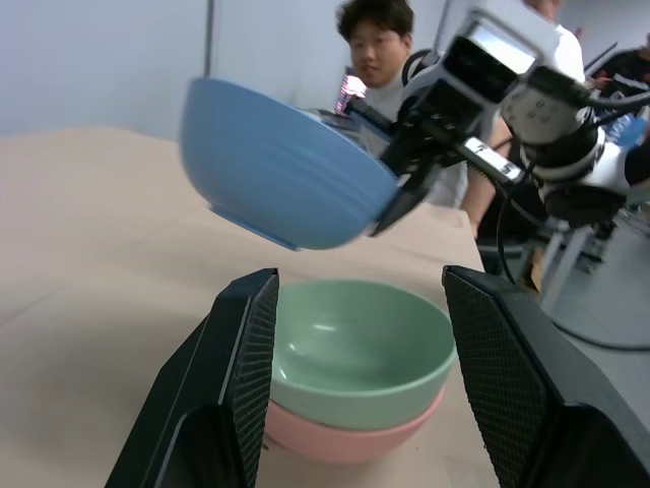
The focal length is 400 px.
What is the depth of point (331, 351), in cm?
29.6
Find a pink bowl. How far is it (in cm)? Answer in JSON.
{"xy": [321, 442], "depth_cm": 19.9}
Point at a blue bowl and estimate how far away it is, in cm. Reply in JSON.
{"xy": [278, 173], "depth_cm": 18.7}
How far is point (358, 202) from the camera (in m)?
0.204
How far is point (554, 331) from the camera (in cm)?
6.6
